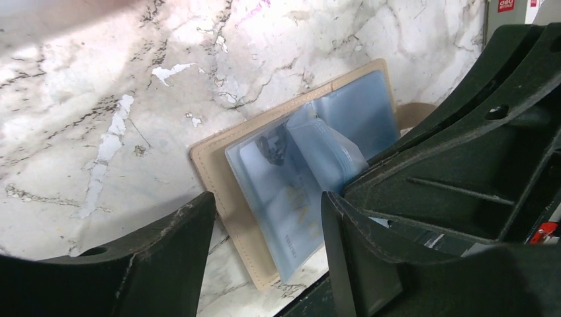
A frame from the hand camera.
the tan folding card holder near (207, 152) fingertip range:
4.2 cm
